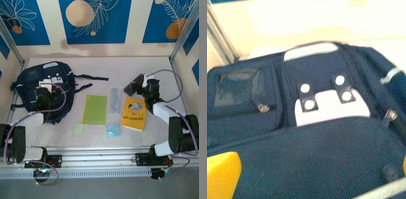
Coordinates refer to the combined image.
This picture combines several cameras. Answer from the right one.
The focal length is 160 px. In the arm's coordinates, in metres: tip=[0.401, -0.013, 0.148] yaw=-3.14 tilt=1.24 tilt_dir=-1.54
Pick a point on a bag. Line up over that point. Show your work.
Bag: at (323, 141)
Going straight down, the gripper lands at: (330, 197)
Error right in the image ≈ -0.005 m
Error up in the image ≈ 0.058 m
Image right, in the arm's axes = (cos(yaw), sin(yaw)) = (cos(-3.14), sin(-3.14)) = (-1.000, -0.002)
Image up, in the arm's axes = (-sin(yaw), cos(yaw)) = (0.002, -1.000)
Move = error right × image right + error up × image up = -0.005 × (-1.000, -0.002) + 0.058 × (0.002, -1.000) = (0.005, -0.058) m
Goal = tip + move = (0.401, -0.013) + (0.005, -0.058) = (0.406, -0.071) m
Distance to move = √(0.005² + (-0.058)²) = 0.058 m
Already lined up (within 0.02 m)? 0.058 ≥ 0.02, so no
